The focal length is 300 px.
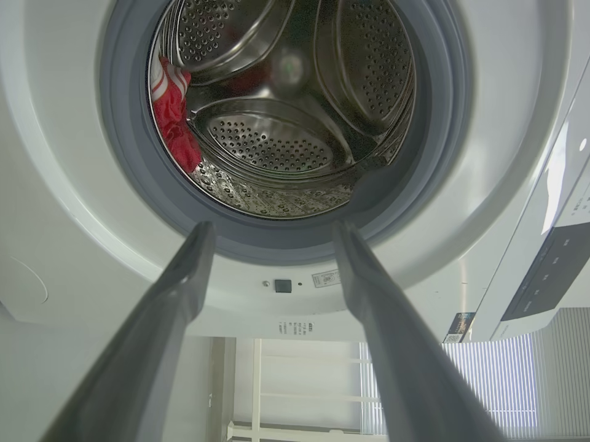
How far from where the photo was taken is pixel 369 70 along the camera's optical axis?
596 mm

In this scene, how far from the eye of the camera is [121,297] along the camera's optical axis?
410 mm

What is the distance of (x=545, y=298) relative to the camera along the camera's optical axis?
0.401m

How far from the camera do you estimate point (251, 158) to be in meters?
0.738

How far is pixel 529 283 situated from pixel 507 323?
7.7 centimetres

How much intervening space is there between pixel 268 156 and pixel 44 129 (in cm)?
48.7

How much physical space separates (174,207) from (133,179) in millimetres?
53

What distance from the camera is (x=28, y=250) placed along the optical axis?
14.53 inches

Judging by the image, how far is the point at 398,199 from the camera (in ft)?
1.079

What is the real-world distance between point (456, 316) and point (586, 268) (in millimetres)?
164

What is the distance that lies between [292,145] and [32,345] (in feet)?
2.178

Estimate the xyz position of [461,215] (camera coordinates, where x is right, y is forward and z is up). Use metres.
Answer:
(0.180, 0.335, 0.006)

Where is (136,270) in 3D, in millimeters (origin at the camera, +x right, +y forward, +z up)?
(-204, 379, -64)

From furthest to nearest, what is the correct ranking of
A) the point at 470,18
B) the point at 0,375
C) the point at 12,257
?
the point at 0,375 > the point at 12,257 > the point at 470,18

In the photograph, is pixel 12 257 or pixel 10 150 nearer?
pixel 10 150

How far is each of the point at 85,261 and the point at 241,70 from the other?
18.26 inches

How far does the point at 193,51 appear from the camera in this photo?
597 millimetres

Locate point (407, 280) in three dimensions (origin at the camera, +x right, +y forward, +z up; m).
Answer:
(0.136, 0.378, -0.073)

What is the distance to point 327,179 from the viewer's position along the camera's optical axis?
0.742 m

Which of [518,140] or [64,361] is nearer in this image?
[518,140]

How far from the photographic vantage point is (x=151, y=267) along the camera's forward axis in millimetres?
391

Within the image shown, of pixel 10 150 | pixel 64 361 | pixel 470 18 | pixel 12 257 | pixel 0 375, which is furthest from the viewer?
pixel 64 361

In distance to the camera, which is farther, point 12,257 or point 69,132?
point 12,257
